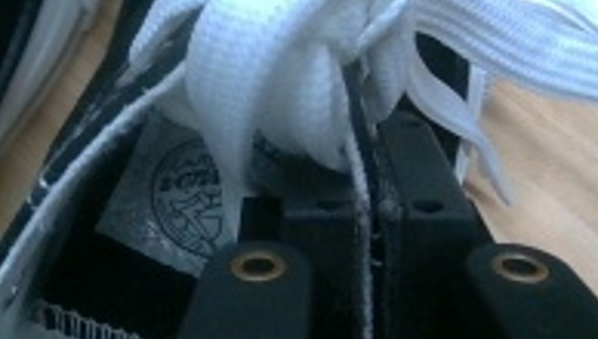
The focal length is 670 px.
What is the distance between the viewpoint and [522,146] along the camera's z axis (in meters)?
0.194

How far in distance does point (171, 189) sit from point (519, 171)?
0.113 metres

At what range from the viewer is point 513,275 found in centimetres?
7.2

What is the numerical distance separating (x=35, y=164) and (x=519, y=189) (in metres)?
0.129

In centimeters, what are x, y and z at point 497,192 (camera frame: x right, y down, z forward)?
(5.5, 0.6, 18.6)

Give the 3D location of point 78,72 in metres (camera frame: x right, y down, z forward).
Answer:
(-0.058, -0.026, 0.175)

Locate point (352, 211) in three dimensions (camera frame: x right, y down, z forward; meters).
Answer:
(0.007, 0.005, 0.085)

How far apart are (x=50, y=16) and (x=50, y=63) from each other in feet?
0.042

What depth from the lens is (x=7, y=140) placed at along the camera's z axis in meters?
0.155

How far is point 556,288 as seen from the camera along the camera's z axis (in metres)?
0.068

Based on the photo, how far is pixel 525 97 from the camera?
0.202 metres

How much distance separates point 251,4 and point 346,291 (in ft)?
0.124

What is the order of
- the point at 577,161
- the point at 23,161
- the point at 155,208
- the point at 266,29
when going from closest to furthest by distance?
the point at 266,29 < the point at 155,208 < the point at 23,161 < the point at 577,161

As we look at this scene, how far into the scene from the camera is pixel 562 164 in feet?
0.638

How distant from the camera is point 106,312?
11.3cm

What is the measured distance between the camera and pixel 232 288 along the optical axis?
0.225 ft

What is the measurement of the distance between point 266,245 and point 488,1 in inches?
2.49

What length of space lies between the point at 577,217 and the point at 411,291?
0.125m

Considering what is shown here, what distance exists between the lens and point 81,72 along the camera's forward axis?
175mm

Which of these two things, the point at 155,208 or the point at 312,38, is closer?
the point at 312,38

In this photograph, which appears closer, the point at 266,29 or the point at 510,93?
the point at 266,29

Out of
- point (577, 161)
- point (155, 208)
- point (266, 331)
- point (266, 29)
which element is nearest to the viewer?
point (266, 331)
